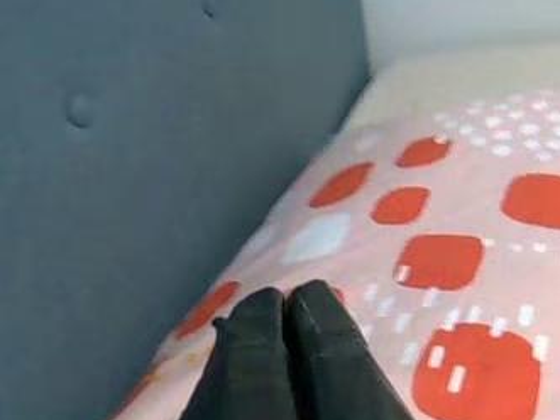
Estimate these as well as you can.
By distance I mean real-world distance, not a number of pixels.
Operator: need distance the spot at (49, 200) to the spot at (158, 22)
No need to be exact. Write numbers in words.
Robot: Nineteen centimetres.
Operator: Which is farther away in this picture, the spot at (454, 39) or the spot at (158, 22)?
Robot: The spot at (454, 39).
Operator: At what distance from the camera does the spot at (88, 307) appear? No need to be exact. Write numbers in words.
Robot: Forty-seven centimetres.
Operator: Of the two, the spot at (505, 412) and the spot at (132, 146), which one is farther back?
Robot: The spot at (132, 146).
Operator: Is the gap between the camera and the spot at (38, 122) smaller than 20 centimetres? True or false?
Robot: False.
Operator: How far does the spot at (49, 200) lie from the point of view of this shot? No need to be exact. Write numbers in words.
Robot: Forty-four centimetres.
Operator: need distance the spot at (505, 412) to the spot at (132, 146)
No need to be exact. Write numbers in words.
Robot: Thirty-two centimetres.
